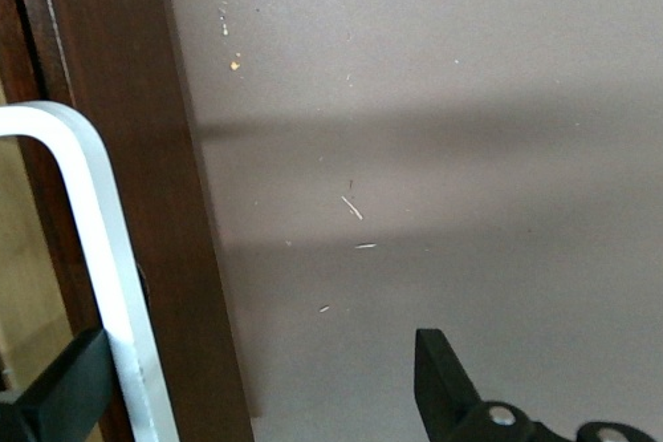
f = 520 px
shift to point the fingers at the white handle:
5.3 centimeters to the left; 7.1 centimeters up.
